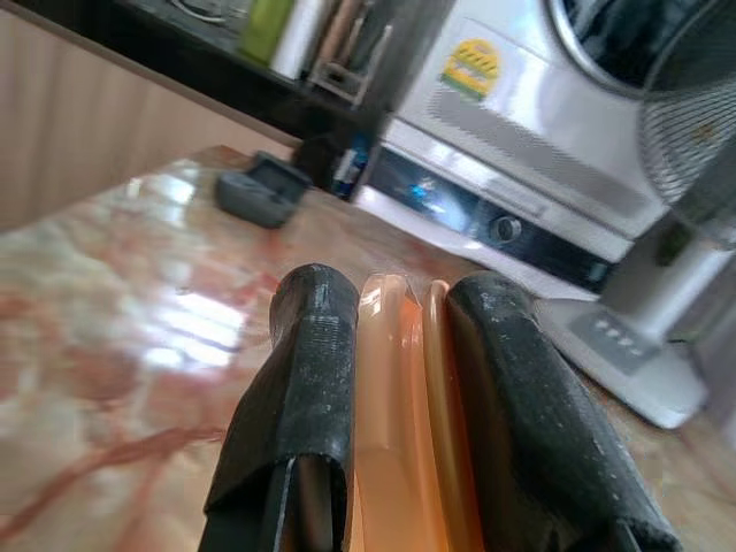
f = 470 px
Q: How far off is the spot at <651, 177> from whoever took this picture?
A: about 62 cm
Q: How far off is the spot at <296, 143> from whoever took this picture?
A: about 93 cm
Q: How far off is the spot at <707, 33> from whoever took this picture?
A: about 56 cm
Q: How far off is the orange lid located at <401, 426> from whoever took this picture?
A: about 8 cm
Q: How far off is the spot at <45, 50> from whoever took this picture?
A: about 86 cm
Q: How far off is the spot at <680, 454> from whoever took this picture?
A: about 52 cm
